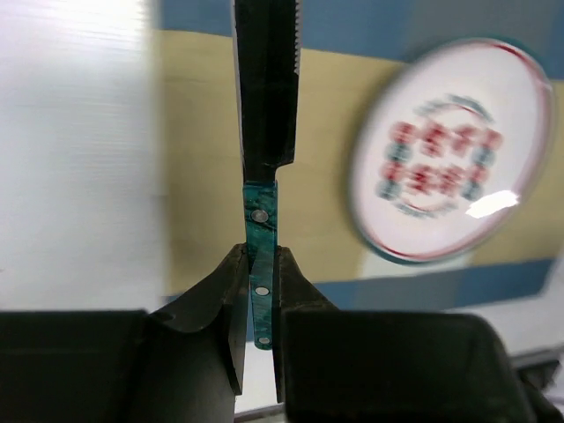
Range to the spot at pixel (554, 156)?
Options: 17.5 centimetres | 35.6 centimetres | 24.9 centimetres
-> 35.6 centimetres
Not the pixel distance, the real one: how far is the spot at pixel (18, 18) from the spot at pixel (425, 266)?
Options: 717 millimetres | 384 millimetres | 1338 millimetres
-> 384 millimetres
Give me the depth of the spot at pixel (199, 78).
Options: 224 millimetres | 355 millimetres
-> 224 millimetres
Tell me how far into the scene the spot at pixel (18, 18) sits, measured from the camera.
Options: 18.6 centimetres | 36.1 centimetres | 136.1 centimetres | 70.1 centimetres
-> 18.6 centimetres
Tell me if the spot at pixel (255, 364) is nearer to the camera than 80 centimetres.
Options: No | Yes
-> Yes
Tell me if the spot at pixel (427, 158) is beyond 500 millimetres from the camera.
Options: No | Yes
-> No
